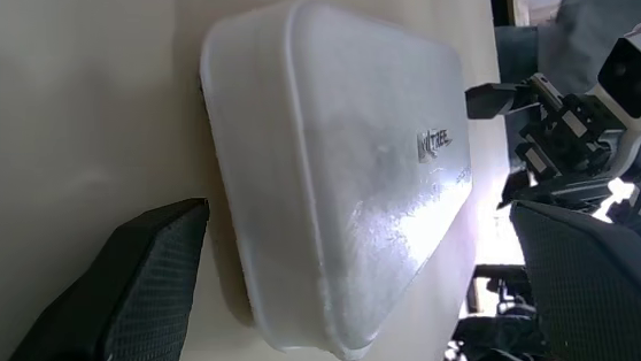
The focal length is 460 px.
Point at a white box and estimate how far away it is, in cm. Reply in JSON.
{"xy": [338, 116], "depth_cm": 9.8}
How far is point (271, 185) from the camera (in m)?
0.095
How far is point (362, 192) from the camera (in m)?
0.106
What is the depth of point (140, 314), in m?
0.065
